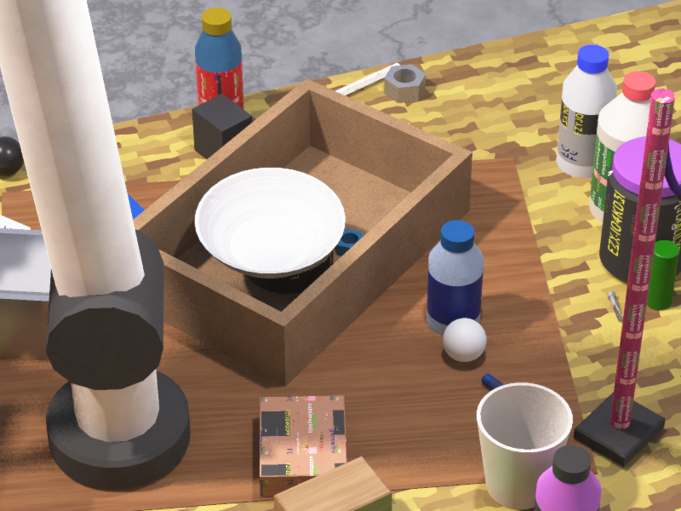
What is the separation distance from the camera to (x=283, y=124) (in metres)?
2.036

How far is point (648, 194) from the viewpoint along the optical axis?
1608mm

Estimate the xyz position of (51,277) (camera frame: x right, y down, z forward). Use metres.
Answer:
(-0.240, 0.018, 1.704)

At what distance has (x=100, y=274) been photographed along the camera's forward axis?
1.621 meters

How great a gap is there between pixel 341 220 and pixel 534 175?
10.30 inches

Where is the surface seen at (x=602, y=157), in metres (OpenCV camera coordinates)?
(0.252, -0.094, 1.969)

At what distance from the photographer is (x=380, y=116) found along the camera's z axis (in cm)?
201.9

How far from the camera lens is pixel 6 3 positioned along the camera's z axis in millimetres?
1448

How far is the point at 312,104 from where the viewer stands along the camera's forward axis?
2060 millimetres

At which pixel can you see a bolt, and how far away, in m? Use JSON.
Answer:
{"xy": [615, 305], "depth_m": 1.919}

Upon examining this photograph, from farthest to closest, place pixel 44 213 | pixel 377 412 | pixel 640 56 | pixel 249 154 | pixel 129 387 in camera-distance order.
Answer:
1. pixel 640 56
2. pixel 249 154
3. pixel 377 412
4. pixel 129 387
5. pixel 44 213

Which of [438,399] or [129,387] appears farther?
[438,399]

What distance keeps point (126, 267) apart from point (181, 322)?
264 mm

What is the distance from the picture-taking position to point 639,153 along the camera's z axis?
189.8 centimetres

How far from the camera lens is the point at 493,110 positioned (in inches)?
84.61

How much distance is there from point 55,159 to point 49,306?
7.05 inches

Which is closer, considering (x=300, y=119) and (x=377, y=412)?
(x=377, y=412)

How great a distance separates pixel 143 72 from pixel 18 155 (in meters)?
1.213

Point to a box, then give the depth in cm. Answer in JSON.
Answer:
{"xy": [300, 439], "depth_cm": 176.2}
